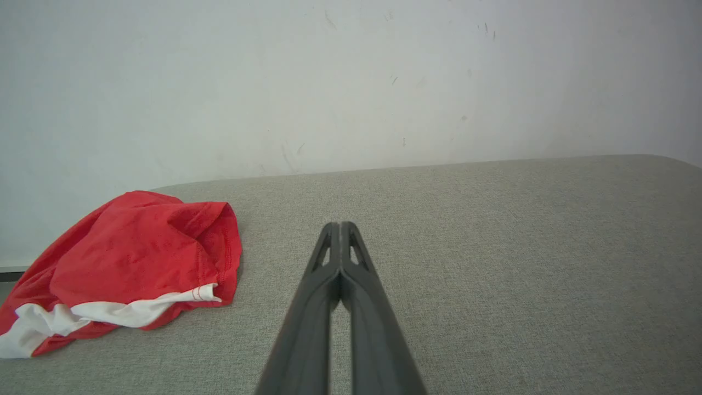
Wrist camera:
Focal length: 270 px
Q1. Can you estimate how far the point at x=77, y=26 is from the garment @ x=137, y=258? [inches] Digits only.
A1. 18.6

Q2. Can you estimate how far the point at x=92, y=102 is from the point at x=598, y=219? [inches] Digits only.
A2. 33.9

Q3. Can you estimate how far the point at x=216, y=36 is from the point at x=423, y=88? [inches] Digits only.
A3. 15.4

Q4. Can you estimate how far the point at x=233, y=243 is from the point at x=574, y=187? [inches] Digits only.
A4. 18.3

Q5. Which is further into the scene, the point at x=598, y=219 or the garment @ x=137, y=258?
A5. point at x=598, y=219

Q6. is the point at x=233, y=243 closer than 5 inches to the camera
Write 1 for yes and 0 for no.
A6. 0

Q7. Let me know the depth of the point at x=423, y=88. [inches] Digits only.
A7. 21.0

